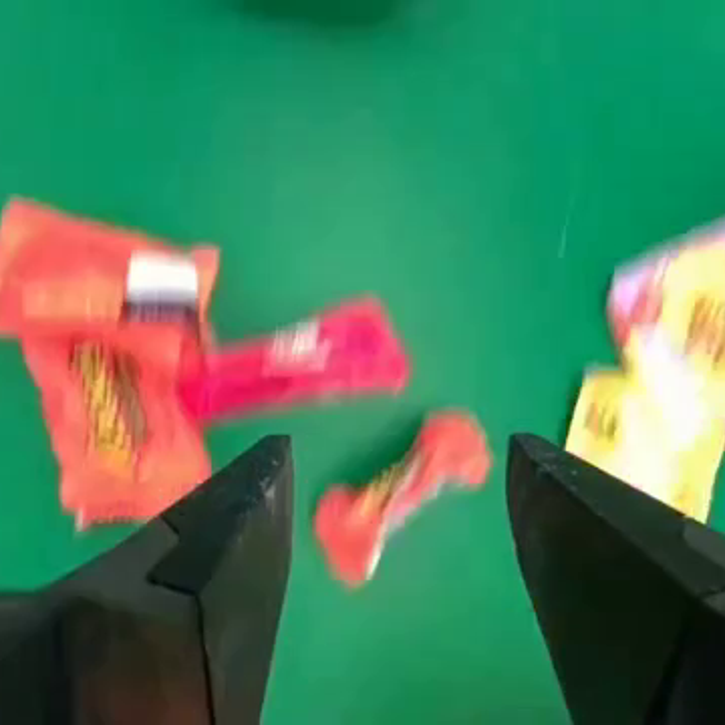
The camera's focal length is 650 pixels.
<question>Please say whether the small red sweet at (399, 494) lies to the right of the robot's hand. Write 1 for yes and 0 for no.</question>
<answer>1</answer>
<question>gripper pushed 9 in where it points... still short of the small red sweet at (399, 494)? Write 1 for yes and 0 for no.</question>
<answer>0</answer>
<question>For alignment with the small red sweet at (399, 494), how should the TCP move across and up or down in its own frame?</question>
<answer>right by 0.5 in / down by 3.3 in</answer>
